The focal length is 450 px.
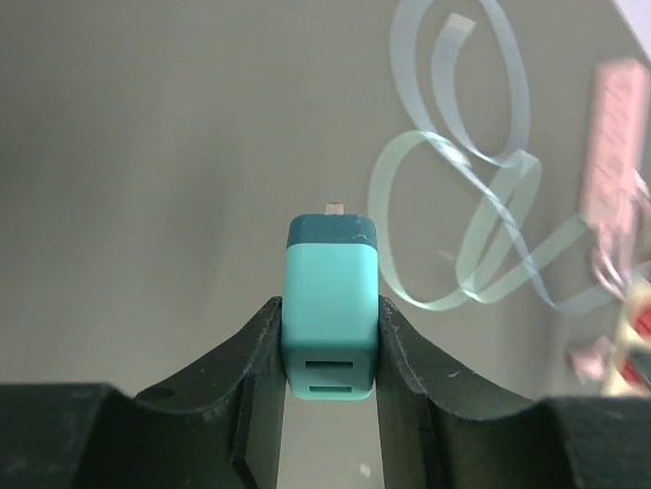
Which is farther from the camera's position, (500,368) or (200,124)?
(500,368)

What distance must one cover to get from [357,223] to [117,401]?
10.3 centimetres

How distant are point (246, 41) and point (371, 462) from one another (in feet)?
1.020

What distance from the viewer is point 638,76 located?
0.539 meters

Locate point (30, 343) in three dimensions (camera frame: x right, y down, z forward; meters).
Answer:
(-0.135, 0.045, 0.206)

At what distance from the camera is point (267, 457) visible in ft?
0.354

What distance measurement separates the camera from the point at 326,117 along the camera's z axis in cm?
30.4

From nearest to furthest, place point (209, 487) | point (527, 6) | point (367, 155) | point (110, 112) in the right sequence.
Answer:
point (209, 487) < point (110, 112) < point (367, 155) < point (527, 6)

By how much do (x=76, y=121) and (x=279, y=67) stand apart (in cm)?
12.2

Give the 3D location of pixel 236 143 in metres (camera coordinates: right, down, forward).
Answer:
(-0.052, -0.059, 0.264)

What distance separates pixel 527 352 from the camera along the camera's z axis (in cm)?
48.8

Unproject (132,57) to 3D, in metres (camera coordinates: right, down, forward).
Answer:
(-0.096, -0.094, 0.227)

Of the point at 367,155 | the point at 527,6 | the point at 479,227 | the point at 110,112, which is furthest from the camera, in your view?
the point at 527,6

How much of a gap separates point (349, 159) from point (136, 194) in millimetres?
147

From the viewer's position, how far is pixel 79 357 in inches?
8.61

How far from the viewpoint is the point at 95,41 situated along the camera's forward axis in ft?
0.708

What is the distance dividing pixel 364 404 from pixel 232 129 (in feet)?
0.720

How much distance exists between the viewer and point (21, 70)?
0.652 feet

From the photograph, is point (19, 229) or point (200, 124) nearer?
point (19, 229)

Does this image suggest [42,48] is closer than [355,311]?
No

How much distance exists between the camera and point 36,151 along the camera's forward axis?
204mm

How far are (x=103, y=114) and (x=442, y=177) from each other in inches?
10.36

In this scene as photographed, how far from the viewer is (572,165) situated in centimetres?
53.2
